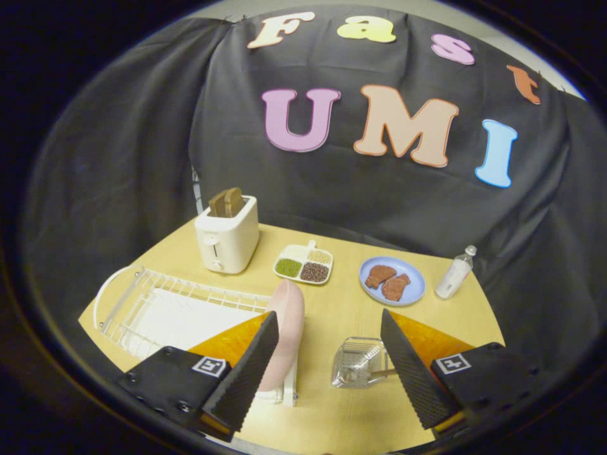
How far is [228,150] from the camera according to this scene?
807mm

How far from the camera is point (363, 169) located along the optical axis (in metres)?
0.724

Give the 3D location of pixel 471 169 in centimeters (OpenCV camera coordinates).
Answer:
(60.8, -26.2, 55.1)

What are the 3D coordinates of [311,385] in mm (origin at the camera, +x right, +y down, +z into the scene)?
(-1, 328, 270)

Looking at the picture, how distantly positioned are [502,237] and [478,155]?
403 millimetres

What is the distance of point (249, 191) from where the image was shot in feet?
2.981

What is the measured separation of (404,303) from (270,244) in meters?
0.466

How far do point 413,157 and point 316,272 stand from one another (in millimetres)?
573

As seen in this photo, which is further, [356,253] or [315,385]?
[356,253]

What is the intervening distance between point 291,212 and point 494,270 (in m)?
0.978

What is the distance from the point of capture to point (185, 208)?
0.863 m

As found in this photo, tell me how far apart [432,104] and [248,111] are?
705 mm

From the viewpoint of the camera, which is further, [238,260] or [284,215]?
[284,215]

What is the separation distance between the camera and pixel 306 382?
0.904 feet

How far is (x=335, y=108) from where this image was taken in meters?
0.635

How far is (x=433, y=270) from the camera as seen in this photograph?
0.579 meters

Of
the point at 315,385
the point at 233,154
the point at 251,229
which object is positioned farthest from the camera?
the point at 233,154

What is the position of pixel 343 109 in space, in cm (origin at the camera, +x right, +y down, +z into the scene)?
(12.6, -49.8, 62.7)

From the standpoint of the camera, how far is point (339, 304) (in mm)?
461

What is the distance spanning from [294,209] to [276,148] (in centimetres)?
31.0

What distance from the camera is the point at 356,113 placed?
24.48 inches

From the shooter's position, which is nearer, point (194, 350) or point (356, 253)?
point (194, 350)

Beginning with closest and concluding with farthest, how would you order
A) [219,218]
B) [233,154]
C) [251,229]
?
[219,218]
[251,229]
[233,154]
